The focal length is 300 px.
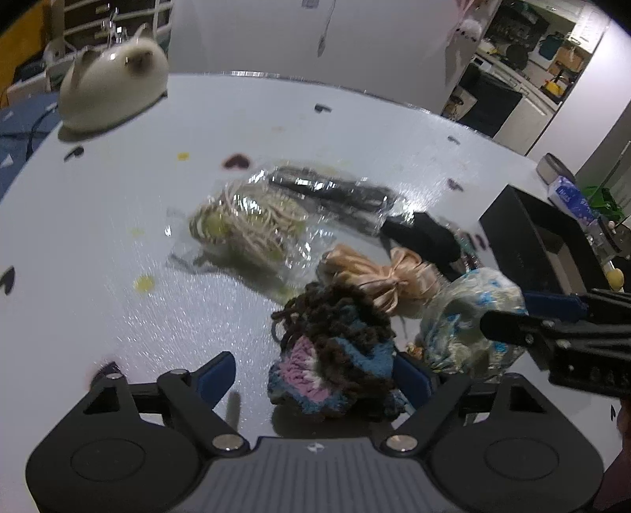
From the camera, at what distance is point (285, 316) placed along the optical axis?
0.622ft

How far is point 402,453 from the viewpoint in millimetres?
57

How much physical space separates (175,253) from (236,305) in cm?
6.7

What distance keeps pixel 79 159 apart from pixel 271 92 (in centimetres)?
30.2

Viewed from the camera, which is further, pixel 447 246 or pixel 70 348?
pixel 447 246

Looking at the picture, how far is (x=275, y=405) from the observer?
176 mm

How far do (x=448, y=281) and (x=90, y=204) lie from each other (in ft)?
1.14

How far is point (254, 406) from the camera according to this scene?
17.3 centimetres

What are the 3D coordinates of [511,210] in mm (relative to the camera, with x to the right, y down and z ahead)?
(232, -91, 281)

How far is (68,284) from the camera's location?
174 mm

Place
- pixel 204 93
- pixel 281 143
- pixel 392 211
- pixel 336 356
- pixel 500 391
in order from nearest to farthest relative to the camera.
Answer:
pixel 500 391, pixel 336 356, pixel 392 211, pixel 281 143, pixel 204 93

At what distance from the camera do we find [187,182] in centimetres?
25.3

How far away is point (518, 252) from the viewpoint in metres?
0.27

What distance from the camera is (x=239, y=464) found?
0.05m

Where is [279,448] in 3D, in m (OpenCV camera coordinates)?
(-0.008, 0.036, 0.059)

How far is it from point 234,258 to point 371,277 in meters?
0.11

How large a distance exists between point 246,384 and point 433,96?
4.304 feet

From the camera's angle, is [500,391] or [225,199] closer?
[500,391]

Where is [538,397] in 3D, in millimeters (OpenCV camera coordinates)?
(71, 34, 68)

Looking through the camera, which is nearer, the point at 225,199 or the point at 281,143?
the point at 225,199

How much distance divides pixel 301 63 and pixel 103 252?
1.04m

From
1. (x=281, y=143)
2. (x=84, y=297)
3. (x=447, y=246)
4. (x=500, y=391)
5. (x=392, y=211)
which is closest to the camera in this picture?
(x=500, y=391)

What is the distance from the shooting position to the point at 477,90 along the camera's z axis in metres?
0.96
